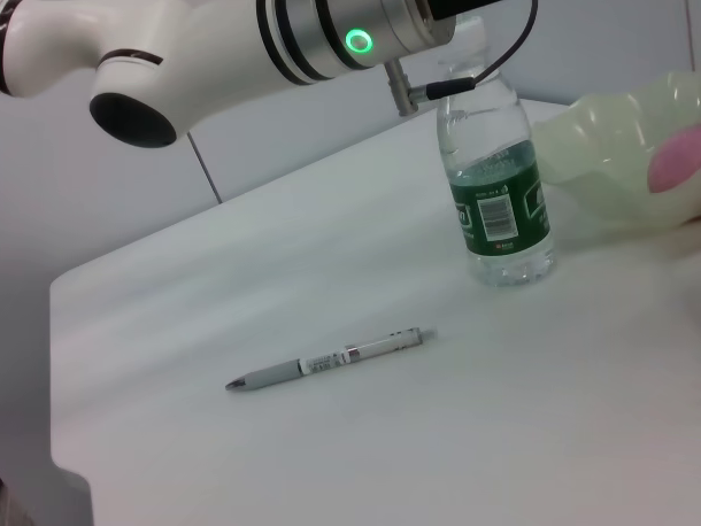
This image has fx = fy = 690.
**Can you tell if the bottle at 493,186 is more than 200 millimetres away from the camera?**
yep

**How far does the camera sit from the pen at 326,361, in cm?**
roughly 46.6 centimetres

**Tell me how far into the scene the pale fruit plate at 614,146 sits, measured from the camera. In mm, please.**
roughly 599 millimetres

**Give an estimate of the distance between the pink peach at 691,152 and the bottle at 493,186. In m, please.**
roughly 0.140 metres

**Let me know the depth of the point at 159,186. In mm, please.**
roughly 852 millimetres

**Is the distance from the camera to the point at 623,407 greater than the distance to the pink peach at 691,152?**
nope

